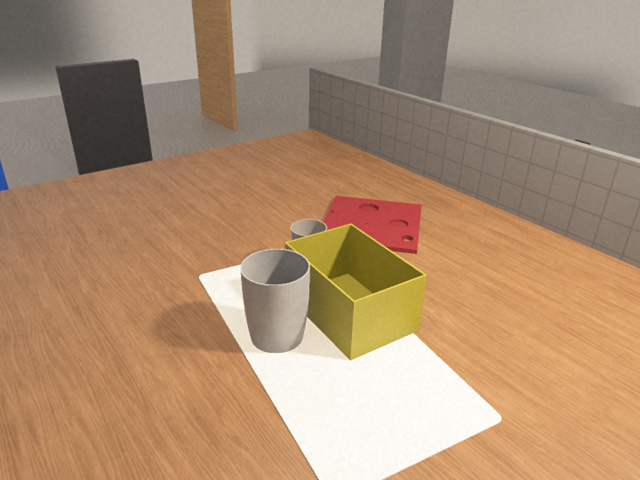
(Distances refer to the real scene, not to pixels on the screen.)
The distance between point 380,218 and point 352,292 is 10.9 inches.
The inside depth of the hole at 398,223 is 0.2 inches.
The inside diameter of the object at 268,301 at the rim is 3.6 inches.
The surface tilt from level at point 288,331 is 84 degrees.
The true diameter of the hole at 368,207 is 1.8 inches.
